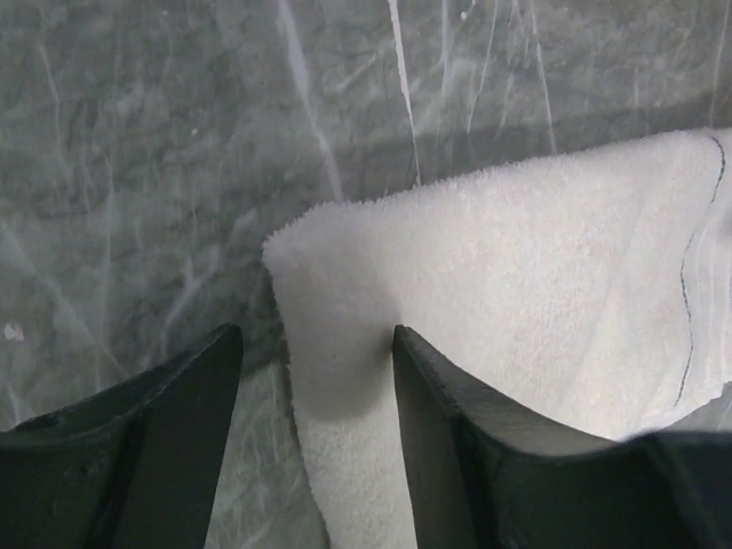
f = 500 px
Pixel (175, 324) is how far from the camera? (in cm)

about 13.9cm

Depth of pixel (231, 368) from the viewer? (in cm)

about 13.6cm

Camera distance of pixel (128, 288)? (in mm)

about 131mm

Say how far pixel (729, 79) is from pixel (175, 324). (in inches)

about 12.8in

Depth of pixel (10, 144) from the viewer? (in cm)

about 11.2cm

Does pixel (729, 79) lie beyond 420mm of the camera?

nope

